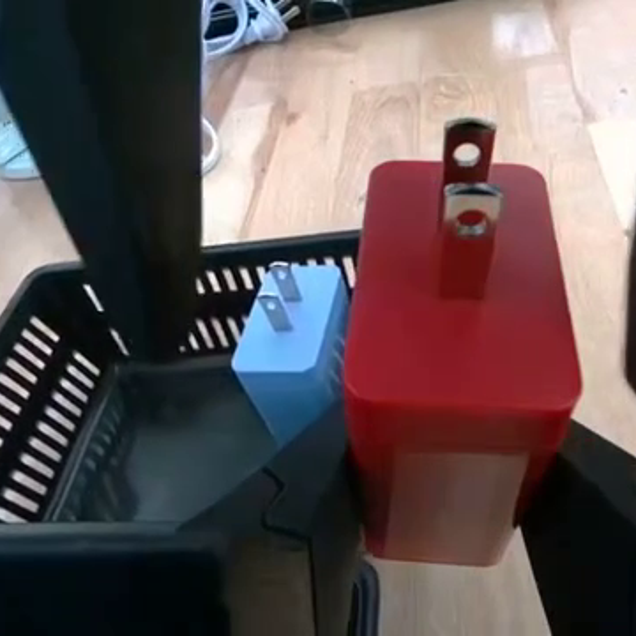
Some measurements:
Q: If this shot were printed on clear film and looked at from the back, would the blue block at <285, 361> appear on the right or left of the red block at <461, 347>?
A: right
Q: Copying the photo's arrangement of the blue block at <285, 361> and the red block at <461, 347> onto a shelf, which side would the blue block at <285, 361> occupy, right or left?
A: left
